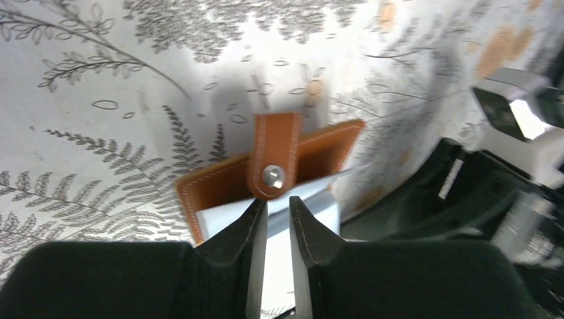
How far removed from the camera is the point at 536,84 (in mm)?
169

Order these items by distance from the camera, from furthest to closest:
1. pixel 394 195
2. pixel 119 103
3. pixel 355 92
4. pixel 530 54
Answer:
pixel 530 54 → pixel 394 195 → pixel 355 92 → pixel 119 103

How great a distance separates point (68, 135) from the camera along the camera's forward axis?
0.369ft

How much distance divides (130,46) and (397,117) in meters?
0.19

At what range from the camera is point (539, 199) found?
0.17m

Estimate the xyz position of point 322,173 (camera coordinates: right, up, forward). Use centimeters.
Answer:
(2.4, -0.7, 17.4)

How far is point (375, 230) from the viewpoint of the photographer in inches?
9.77

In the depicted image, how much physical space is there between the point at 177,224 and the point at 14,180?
0.07 metres

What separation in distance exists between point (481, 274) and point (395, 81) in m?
0.19

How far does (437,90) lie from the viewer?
0.23 meters

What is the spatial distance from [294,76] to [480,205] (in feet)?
0.46

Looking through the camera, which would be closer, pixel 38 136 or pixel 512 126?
pixel 38 136

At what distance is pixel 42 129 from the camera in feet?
0.35

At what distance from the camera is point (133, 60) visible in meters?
0.11

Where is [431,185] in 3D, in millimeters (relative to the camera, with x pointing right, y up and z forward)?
(122, -19, 234)

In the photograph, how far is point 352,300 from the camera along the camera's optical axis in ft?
0.11

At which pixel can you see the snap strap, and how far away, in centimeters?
(275, 155), 13.3 centimeters

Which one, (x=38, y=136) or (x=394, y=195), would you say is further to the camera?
(x=394, y=195)
